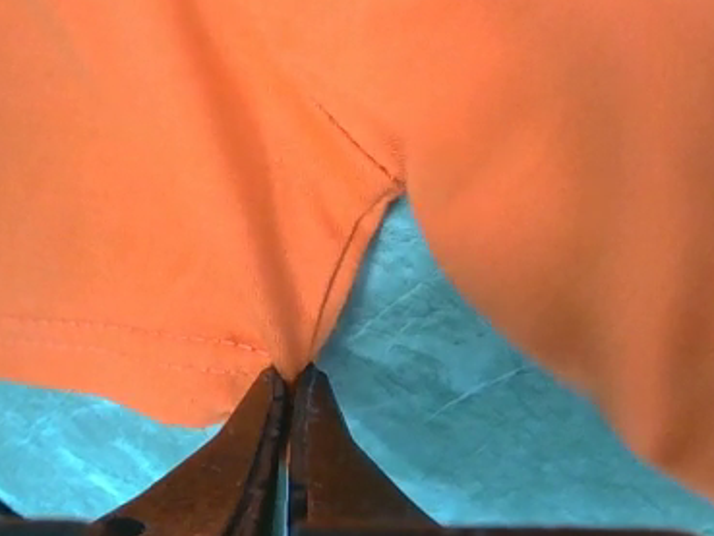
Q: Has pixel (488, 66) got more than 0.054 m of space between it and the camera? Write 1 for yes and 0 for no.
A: 1
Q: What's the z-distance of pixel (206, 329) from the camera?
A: 0.154 m
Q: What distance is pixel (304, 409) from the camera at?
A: 0.118 m
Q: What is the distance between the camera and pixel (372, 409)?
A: 0.154 m
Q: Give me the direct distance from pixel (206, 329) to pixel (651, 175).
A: 0.088 m
